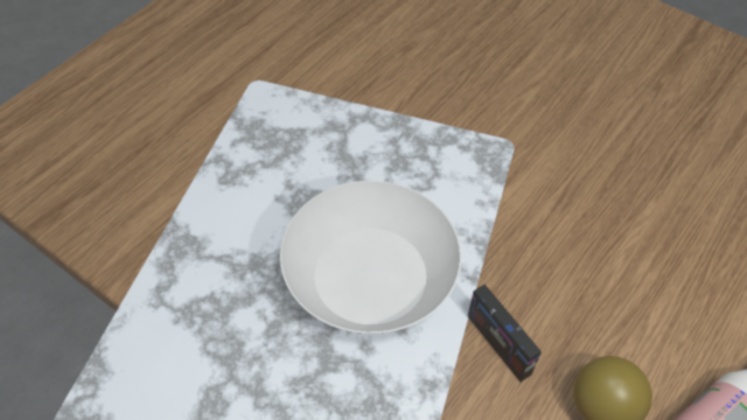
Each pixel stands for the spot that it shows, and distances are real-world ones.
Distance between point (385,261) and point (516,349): 17cm
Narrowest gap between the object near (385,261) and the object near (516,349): 2cm
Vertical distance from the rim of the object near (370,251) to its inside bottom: 4cm
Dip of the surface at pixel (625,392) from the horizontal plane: 21 degrees
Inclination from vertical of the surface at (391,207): 36 degrees
